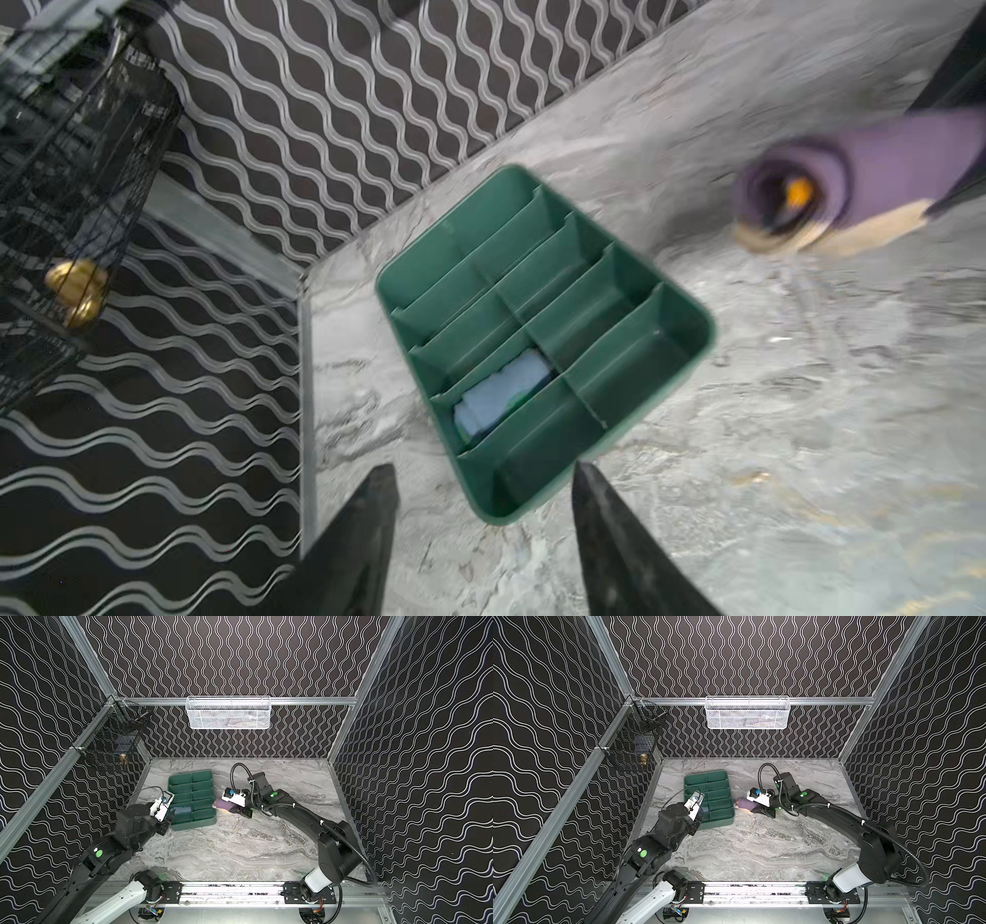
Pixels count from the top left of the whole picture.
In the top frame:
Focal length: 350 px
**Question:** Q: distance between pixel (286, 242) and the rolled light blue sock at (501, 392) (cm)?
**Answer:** 52.4 cm

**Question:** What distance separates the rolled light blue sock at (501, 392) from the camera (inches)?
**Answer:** 12.9 in

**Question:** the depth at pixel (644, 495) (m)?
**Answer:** 0.294 m

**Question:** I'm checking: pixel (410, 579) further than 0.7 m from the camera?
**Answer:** no

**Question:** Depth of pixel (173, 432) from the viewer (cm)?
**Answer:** 38.1 cm

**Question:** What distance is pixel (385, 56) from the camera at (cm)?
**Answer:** 50.2 cm

